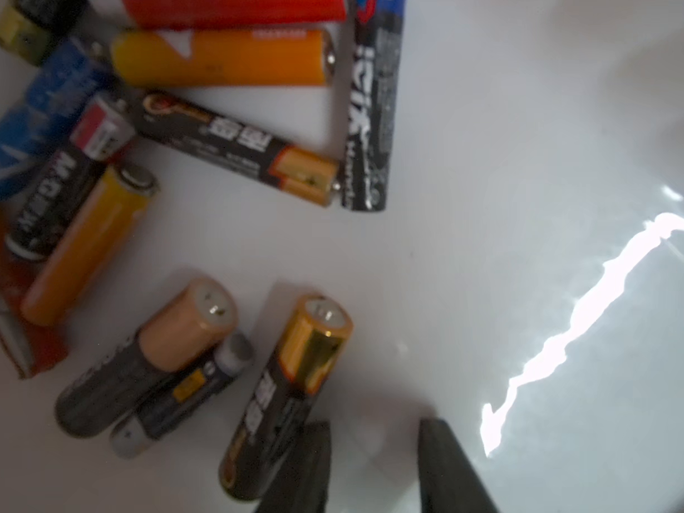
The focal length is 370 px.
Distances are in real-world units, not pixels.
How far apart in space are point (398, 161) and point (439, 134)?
1.0 centimetres

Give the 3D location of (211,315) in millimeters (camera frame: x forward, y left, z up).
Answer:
(89, 29, -12)

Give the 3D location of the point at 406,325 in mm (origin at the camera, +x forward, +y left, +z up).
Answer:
(95, -17, -16)

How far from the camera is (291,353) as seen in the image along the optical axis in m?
0.084

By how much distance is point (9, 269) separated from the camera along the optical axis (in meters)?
0.097

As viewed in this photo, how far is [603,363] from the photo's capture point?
0.088 m

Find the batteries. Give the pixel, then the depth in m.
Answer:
(230, 57), 0.075 m

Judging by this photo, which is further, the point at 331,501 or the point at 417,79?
the point at 331,501

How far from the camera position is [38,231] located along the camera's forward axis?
9.2 centimetres

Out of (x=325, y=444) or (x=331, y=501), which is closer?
(x=325, y=444)

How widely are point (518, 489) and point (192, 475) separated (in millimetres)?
93

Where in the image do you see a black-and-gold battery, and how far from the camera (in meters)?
(283, 396), 0.086 meters

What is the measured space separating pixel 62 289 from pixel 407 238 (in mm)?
81

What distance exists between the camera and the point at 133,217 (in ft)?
0.285

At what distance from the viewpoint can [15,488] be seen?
0.425 ft

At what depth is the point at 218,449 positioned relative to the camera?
11.5cm

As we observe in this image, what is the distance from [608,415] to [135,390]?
11.6 cm

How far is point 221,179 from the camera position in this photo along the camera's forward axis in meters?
0.091
